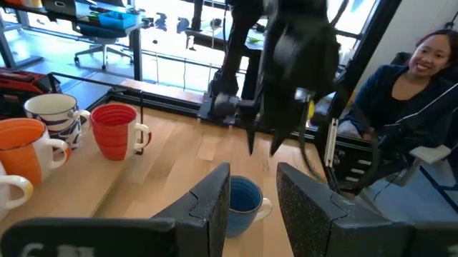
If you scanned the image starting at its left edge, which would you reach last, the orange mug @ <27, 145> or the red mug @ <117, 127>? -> The red mug.
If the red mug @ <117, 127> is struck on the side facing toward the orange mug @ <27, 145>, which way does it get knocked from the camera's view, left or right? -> Right.
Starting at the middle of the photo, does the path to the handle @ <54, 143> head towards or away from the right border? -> Away from.
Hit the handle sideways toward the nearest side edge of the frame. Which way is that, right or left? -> Left.
